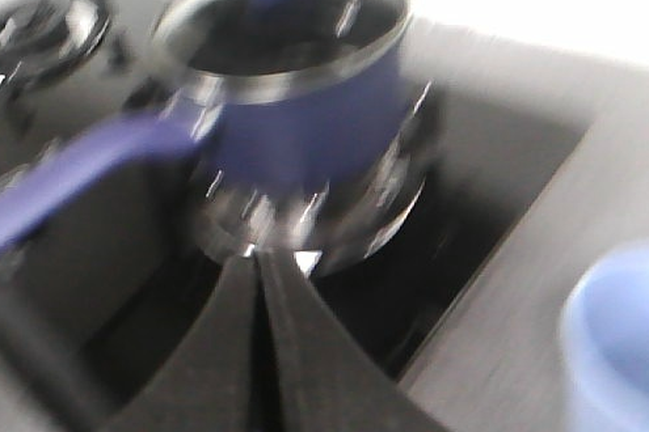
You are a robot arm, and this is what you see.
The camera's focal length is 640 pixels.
The end effector points straight at the light-blue cup after shifting sixteen centimetres right and eleven centimetres down.
The depth of the light-blue cup is twenty-nine centimetres.
